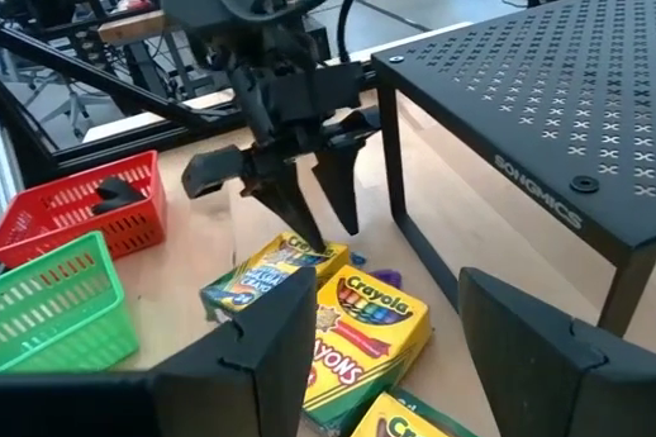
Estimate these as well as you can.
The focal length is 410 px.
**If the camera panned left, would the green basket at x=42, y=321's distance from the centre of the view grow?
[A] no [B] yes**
A

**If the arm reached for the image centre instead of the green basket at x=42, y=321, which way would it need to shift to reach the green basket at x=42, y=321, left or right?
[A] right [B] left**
B

